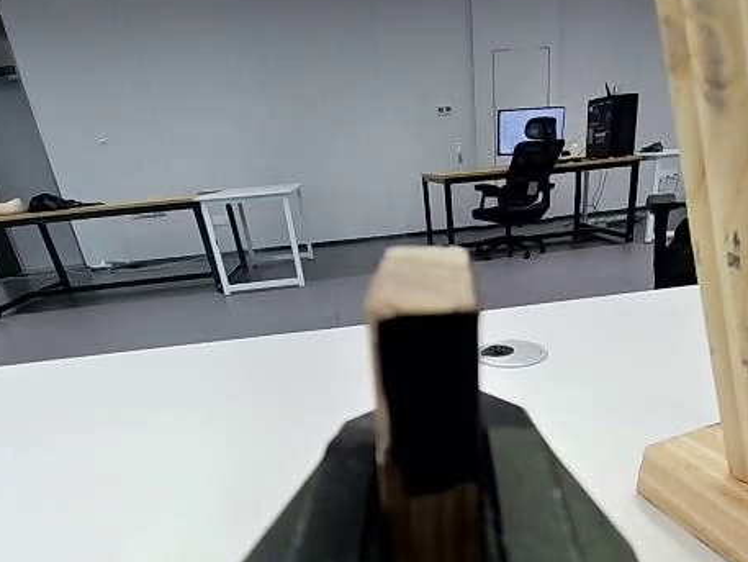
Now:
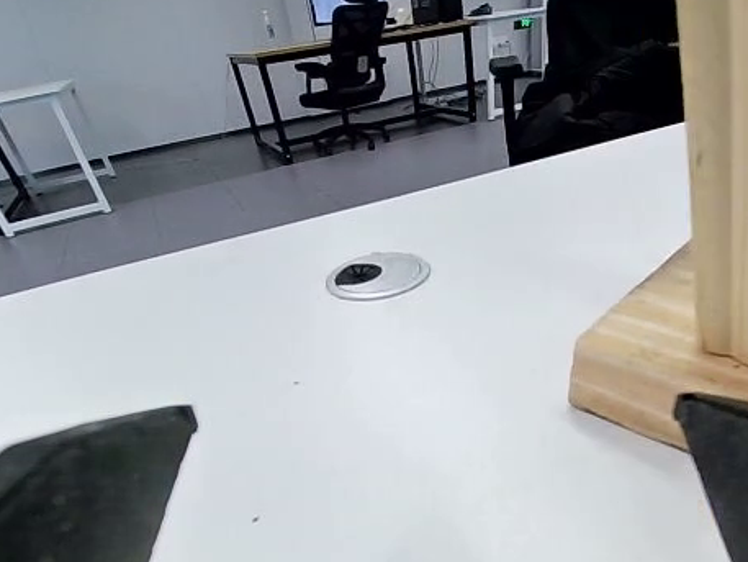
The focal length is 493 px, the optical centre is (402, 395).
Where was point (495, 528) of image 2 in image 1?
hidden
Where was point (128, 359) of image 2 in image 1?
[343, 378]
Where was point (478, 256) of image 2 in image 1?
[588, 352]
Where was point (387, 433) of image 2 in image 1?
hidden
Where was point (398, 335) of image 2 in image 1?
[516, 391]
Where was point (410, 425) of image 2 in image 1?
hidden
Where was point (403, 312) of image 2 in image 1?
[523, 378]
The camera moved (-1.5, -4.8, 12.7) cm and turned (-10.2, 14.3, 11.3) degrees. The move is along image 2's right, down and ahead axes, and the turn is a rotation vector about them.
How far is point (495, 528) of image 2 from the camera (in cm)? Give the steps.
In image 1: hidden, so can't triangulate
Depth by eye ≈ 15.8 cm
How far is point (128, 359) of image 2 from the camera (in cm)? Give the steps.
In image 1: (343, 378)
Lens distortion: small
Corrected for the turn = (343, 378) rotated by (10.2, -14.3, -11.3) degrees = (198, 311)
Parallax in x = 198 − 128 = 70 px
Pixels from centre = 198 − 402 = -204 px
Depth = (focal length × move right − pixels from centre × move ahead) ÷ parallax = (493 × (-1.5) − (-204) × 12.7) ÷ 70 = (-739.5 − (-2590.8)) ÷ 70 = 1851.3 ÷ 70 = 26.4 cm
